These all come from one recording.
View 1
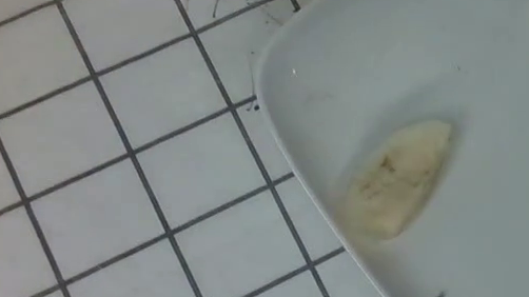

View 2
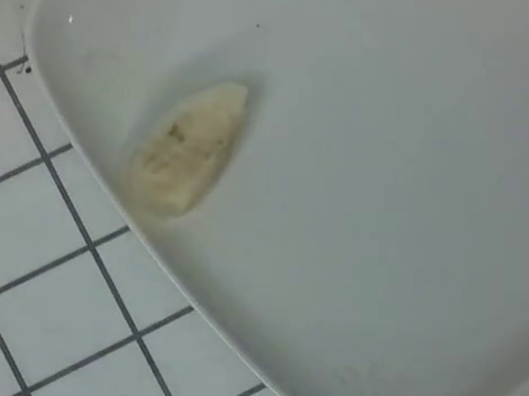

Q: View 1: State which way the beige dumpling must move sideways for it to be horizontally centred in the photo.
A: left
